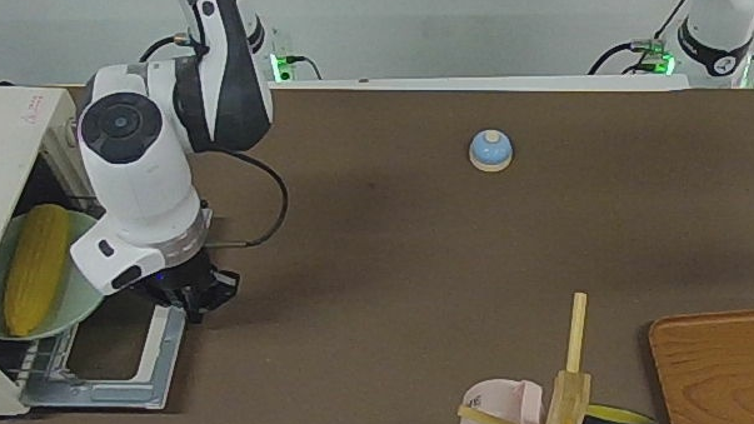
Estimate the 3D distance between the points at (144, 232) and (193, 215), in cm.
4.9
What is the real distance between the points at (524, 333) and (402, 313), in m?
0.161
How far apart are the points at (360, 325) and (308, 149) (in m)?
0.322
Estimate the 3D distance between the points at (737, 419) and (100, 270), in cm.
72.5
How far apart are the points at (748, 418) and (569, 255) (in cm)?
30.9
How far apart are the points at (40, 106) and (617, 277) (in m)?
0.758
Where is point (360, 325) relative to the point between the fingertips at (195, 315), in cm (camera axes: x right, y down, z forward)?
20.4, 1.5, 2.4
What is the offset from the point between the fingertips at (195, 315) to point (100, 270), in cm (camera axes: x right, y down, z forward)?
-1.8, -6.5, -21.1
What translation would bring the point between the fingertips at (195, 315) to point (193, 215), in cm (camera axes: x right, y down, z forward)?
6.8, -12.0, -19.7
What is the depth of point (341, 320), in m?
0.995
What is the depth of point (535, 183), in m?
1.137
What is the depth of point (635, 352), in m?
0.976
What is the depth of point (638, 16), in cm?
191.8
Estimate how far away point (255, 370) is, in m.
0.953
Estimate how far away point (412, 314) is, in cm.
100.2
